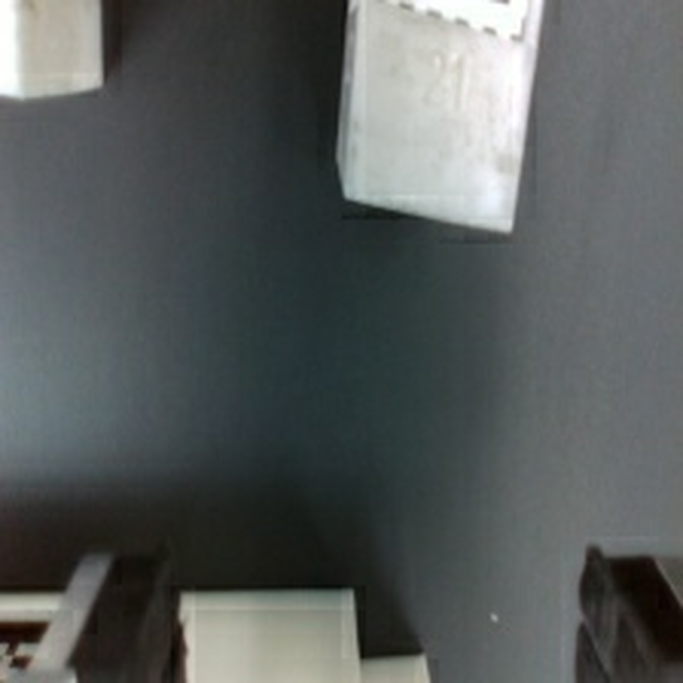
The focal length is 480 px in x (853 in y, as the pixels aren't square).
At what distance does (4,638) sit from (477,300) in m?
0.126

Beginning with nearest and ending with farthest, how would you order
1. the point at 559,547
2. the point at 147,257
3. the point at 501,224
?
the point at 501,224, the point at 147,257, the point at 559,547

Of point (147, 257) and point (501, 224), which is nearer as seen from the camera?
point (501, 224)

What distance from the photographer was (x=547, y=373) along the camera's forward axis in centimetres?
12.4

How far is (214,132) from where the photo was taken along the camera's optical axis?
10.9cm

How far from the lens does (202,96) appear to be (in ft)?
0.352

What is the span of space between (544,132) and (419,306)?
0.037 meters

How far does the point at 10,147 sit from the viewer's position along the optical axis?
10.7 centimetres

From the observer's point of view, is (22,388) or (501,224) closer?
(501,224)

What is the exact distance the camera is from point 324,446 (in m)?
0.124

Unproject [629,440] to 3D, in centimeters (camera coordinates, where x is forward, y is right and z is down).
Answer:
(12.9, 7.5, 1.6)

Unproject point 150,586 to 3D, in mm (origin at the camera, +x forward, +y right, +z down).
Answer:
(72, -29, 21)

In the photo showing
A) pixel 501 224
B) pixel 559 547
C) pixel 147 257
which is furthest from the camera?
pixel 559 547

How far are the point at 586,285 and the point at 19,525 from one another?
0.147 meters

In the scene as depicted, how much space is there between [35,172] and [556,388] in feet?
0.421

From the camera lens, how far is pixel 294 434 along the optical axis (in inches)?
4.84

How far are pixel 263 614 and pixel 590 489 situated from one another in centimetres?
8.9

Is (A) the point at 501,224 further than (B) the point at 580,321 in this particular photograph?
No

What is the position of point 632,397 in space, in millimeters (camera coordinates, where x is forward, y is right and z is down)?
(127, 75, 9)

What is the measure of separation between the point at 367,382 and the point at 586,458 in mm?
60

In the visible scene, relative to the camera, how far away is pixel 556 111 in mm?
113

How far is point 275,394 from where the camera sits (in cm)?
12.1

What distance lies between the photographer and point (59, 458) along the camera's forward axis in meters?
0.120
